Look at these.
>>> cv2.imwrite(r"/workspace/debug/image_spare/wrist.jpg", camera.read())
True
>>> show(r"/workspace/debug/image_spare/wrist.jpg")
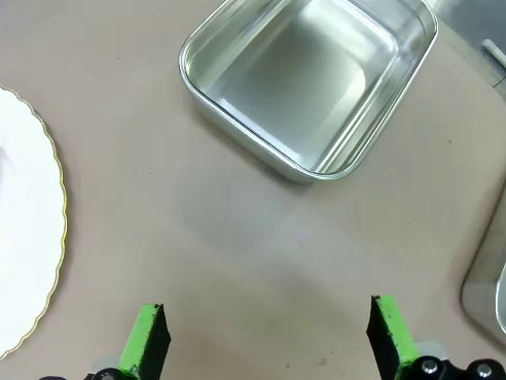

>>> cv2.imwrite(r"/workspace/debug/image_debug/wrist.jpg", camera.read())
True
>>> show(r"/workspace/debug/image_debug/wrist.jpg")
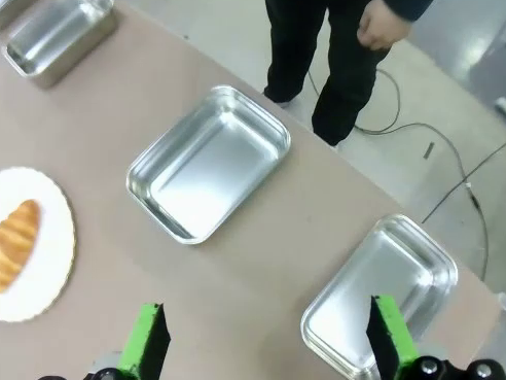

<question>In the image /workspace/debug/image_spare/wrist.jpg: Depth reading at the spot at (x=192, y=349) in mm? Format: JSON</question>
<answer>{"result_mm": 234}</answer>
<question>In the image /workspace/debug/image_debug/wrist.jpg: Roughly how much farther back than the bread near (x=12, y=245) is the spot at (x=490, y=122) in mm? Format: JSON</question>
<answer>{"result_mm": 1060}</answer>
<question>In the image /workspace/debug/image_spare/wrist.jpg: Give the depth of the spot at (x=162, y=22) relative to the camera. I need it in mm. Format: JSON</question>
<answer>{"result_mm": 272}</answer>
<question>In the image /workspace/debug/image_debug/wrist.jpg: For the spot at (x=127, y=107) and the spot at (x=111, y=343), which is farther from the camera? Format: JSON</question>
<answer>{"result": "spot at (x=127, y=107)"}</answer>
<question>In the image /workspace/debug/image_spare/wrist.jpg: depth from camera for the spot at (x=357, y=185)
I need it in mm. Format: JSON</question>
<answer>{"result_mm": 270}</answer>
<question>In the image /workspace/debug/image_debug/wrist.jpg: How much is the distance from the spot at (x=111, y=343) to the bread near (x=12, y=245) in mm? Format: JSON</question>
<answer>{"result_mm": 186}</answer>
